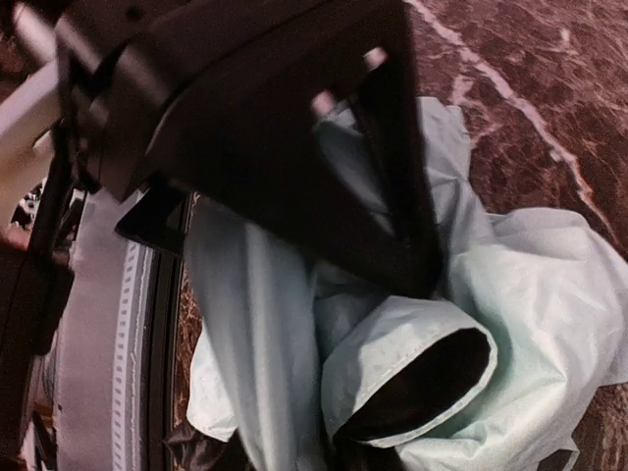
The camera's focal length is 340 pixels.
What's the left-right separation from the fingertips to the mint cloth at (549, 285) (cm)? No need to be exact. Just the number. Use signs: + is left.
-6
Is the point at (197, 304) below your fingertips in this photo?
no
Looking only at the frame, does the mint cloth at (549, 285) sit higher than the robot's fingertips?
yes
